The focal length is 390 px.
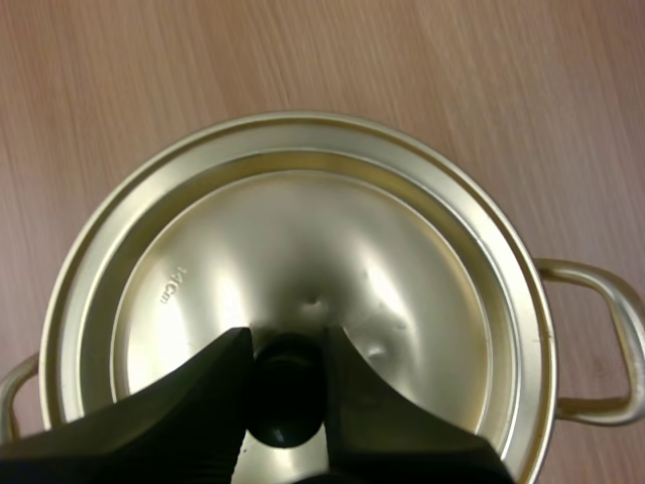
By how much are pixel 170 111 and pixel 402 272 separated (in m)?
0.168

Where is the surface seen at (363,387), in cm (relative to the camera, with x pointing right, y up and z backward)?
(0.7, -3.0, -8.0)

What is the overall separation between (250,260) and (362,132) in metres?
0.061

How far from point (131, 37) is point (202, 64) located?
0.155 feet

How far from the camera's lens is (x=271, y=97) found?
0.718 ft

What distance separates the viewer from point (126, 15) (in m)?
0.229

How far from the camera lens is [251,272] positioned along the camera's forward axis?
0.473ft

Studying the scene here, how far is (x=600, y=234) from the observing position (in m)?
0.202

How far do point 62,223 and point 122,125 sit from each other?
0.224 feet

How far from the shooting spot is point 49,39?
0.767 feet

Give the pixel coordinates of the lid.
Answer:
(302, 261)

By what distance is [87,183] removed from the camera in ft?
0.754

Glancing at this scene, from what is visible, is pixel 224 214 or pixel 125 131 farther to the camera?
pixel 125 131

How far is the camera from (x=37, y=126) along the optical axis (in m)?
0.234

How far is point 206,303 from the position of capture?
14.4cm

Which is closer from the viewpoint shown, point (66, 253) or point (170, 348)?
point (170, 348)

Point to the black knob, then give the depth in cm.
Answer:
[286, 397], 11.2 cm

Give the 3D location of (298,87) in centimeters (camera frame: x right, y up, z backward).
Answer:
(-1.7, 8.6, -21.7)

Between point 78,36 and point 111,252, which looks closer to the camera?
point 111,252
